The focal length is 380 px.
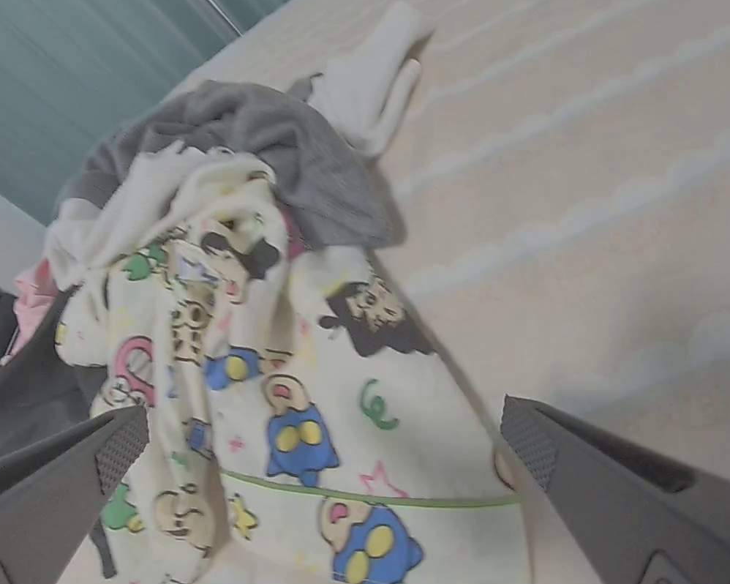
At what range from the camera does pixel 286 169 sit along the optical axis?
0.242 meters

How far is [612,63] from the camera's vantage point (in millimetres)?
190

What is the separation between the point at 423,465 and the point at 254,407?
0.280ft

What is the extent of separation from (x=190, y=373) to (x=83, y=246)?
0.142m

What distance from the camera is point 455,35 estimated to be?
296mm

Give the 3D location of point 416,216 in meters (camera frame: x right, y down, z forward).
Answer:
(0.031, -0.044, 0.222)

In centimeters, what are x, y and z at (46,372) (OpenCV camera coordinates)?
(-25.0, 7.6, 24.2)

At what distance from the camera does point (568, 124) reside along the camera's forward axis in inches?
7.53

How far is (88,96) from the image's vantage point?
3.828 ft

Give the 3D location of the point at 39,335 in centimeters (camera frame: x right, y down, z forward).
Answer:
(-27.3, 4.9, 25.5)

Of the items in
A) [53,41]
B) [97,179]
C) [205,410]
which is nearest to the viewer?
[205,410]

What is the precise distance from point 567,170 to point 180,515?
0.266 meters

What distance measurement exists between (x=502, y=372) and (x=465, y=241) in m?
0.072

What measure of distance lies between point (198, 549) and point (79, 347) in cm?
15.8

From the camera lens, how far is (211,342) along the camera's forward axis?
0.187 m

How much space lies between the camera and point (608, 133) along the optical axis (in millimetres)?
174

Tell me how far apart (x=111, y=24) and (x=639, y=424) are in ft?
5.347

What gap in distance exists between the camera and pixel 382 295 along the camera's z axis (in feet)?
0.612

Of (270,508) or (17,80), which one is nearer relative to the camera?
(270,508)

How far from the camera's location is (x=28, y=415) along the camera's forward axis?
21.6cm

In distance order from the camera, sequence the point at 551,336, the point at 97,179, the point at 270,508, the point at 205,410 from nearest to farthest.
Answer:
the point at 551,336 < the point at 270,508 < the point at 205,410 < the point at 97,179

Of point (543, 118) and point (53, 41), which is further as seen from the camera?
point (53, 41)

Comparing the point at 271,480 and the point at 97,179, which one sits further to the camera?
the point at 97,179
